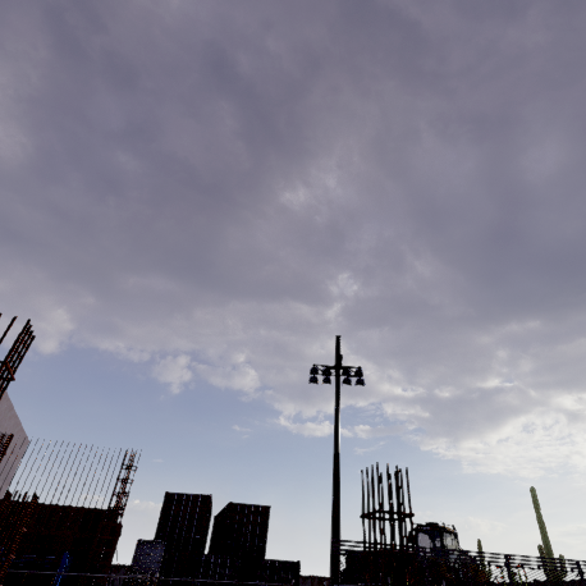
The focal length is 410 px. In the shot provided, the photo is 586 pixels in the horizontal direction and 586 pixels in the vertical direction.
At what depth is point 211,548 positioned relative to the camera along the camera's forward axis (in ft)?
91.7

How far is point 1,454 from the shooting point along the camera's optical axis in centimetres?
1800

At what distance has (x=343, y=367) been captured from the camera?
21.0 meters

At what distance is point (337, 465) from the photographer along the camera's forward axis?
18.0 meters

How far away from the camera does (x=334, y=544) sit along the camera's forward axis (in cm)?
1589

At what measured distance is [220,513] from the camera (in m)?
27.8

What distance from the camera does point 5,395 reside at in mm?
32517

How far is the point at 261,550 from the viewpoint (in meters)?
24.6

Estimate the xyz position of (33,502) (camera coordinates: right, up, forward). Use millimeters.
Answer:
(-4813, -3892, 8776)

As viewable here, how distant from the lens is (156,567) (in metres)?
20.0
